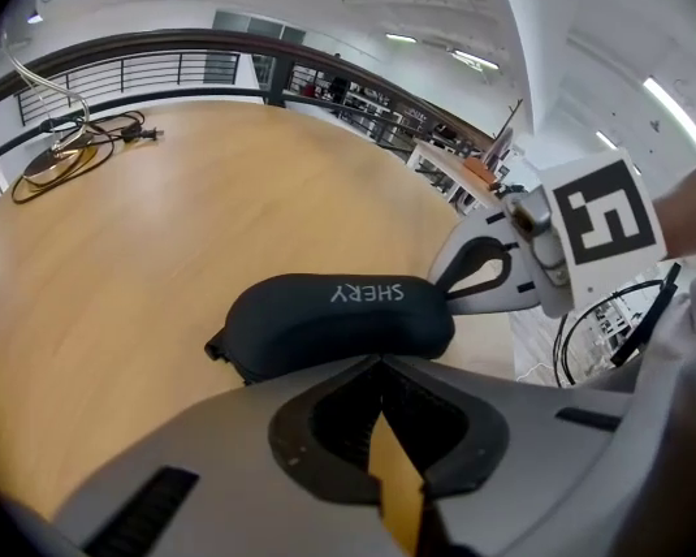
### Depth to point <262, 271>, please.
179 millimetres

### Is it point <371, 294> or point <318, 225> that's closer to the camera?
Point <371, 294>

### For this image, determine the depth of point <432, 306>.
134 millimetres

### Estimate how far from the lens point <483, 297> is.
144 millimetres

### Quick one: depth of point <321, 284>?
129 millimetres

### What is the distance between the camera and point <210, 217>?
191 millimetres

